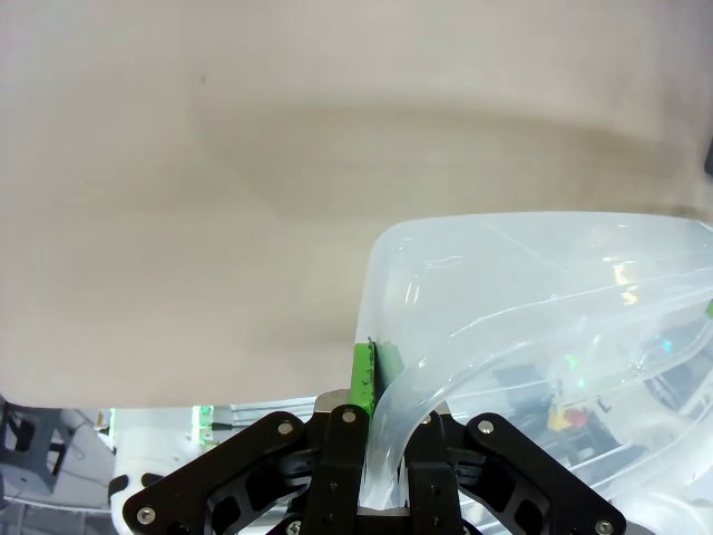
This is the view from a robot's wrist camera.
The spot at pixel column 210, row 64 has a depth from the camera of 232 millimetres.
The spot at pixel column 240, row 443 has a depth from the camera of 95 millimetres.
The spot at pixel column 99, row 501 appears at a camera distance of 2053 millimetres.
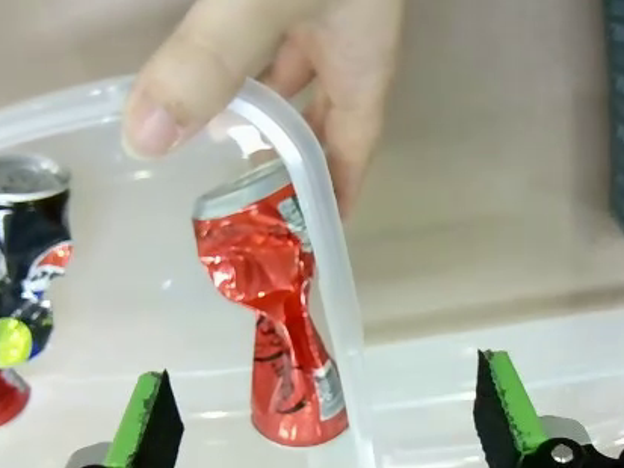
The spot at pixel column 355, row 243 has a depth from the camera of 420 millimetres.
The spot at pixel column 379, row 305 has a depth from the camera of 441 millimetres.
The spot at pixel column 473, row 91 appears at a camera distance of 360 millimetres.
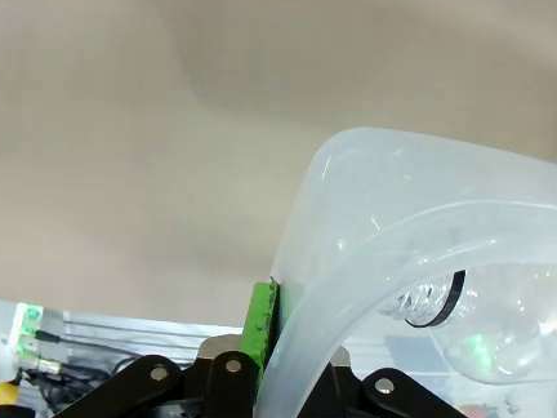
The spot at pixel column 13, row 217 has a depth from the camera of 317 millimetres.
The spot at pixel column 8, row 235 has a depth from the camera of 326 millimetres.
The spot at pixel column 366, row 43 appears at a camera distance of 277 millimetres.
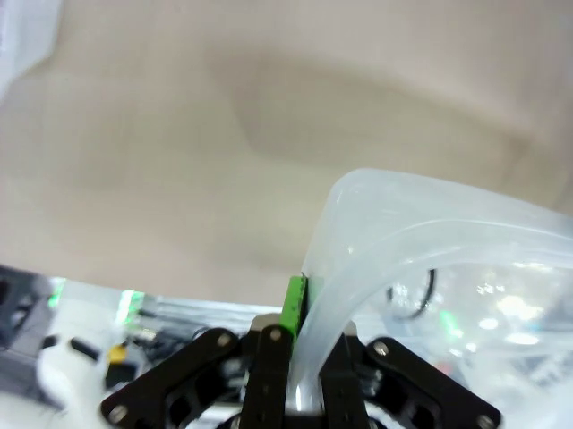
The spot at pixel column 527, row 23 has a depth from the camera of 218 millimetres.
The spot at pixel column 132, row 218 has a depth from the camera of 319 millimetres.
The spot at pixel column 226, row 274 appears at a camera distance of 379 millimetres.
